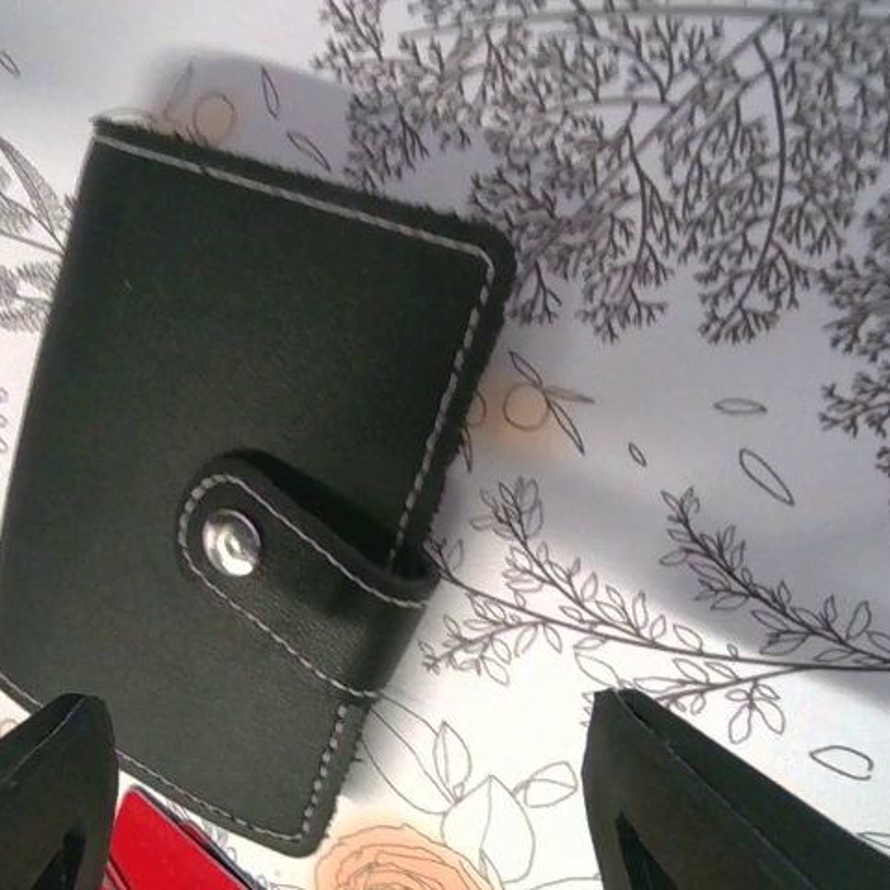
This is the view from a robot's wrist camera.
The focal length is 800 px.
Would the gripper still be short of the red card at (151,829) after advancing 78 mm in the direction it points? no
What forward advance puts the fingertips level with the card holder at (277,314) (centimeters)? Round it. 4
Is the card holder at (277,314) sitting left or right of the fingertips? left
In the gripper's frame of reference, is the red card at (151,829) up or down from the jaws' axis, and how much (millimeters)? down by 67
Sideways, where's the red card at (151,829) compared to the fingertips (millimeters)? left by 42
